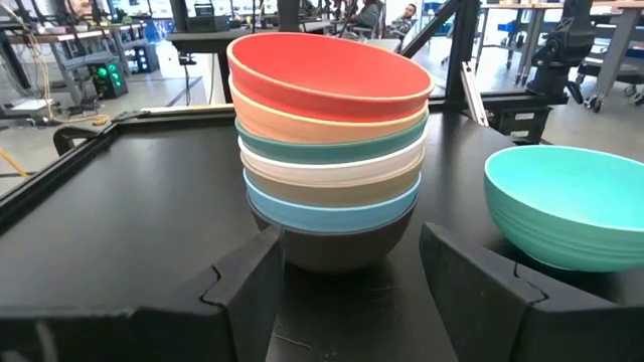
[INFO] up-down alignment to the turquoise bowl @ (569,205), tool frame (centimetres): down 7.8
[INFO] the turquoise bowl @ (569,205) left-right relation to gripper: right
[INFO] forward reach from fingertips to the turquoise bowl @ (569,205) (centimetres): 20.8
